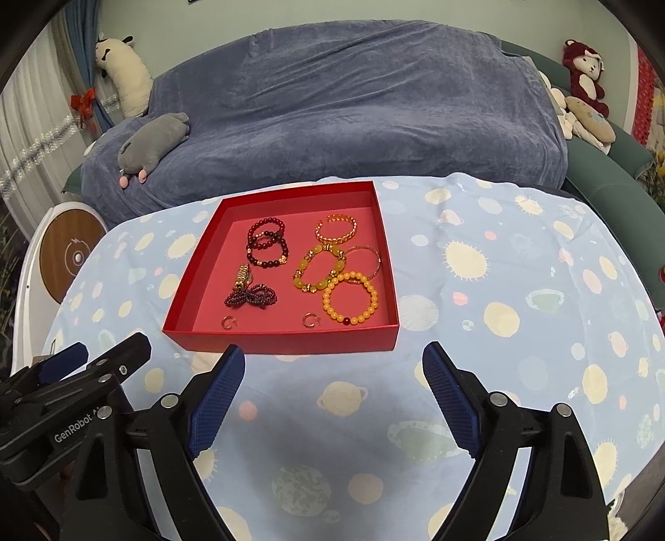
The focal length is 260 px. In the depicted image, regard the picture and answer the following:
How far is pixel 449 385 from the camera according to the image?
0.081 metres

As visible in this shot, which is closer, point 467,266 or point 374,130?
point 467,266

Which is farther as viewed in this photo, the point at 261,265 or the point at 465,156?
the point at 465,156

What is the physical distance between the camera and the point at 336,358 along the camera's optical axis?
9.60 inches

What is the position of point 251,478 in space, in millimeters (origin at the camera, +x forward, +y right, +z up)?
(172, -74, -178)

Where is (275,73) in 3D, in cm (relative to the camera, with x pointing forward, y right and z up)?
(91.0, -27.9, 98.4)

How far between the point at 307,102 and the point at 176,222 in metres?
0.865

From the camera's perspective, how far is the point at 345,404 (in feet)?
0.700

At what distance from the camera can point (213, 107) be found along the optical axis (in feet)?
3.380

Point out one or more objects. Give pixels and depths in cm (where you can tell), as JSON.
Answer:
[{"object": "tabletop", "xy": [498, 332], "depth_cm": 23.5}, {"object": "red plush", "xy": [585, 70]}, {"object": "long white plush", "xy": [124, 70]}]

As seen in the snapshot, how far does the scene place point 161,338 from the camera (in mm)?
278

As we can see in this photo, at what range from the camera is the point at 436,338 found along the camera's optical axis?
24.3 centimetres

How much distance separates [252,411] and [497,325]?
27.0cm

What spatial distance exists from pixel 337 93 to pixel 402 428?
120.4 cm

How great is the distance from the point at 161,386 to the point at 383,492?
0.858 feet

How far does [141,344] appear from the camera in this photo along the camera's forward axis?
121 mm

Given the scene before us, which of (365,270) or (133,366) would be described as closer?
(133,366)

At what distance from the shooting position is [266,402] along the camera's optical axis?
0.221 m
